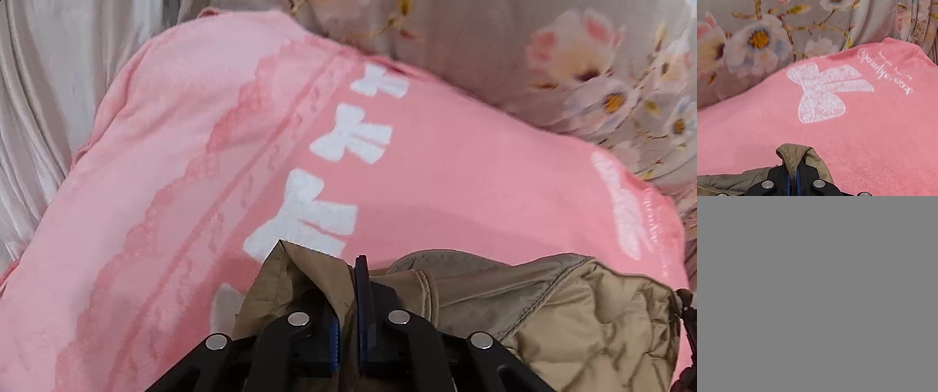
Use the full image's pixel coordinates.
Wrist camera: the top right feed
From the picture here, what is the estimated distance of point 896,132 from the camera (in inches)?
9.32

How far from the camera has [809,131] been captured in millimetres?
271

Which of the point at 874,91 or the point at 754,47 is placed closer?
the point at 874,91

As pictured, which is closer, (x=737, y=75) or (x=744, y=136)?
(x=744, y=136)

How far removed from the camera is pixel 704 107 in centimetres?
45.2

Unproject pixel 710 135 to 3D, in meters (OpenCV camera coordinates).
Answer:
(-0.280, 0.093, 0.305)

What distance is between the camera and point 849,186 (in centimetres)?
17.2

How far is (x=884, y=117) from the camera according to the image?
0.273m

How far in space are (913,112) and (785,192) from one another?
305 millimetres

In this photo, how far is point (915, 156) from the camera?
0.187 metres

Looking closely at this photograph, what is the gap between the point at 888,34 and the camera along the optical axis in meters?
0.544

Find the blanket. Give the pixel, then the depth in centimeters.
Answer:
(887,140), 22.7 centimeters

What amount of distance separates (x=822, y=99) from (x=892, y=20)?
48.8 cm

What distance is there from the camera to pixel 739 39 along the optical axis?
0.366 meters

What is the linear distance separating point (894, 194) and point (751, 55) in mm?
488

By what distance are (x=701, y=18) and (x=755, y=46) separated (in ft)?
0.644

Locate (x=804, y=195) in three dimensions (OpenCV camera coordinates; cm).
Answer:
(-0.5, 5.1, 6.6)
